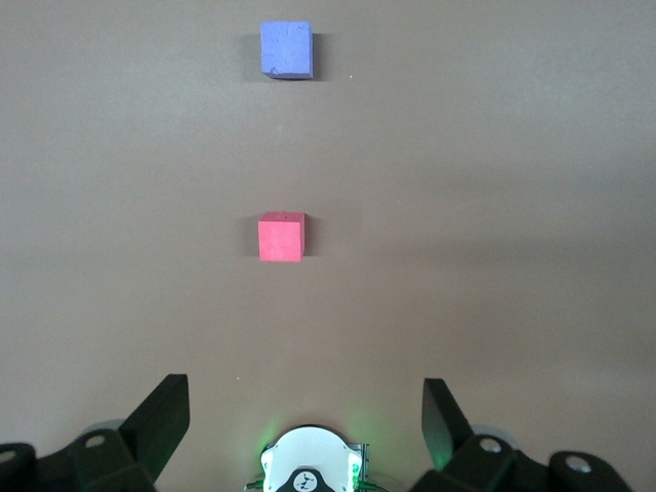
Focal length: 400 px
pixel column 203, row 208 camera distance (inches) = 24
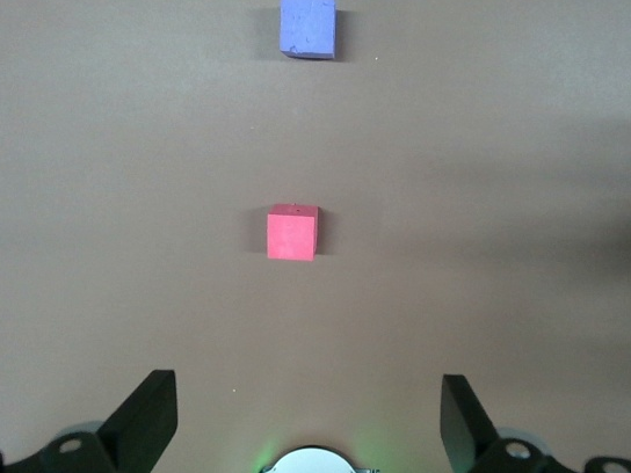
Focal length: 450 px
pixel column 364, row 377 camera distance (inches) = 27
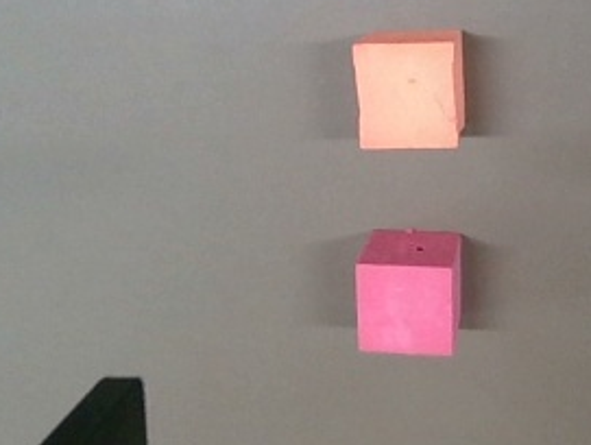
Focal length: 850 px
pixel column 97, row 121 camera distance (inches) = 24
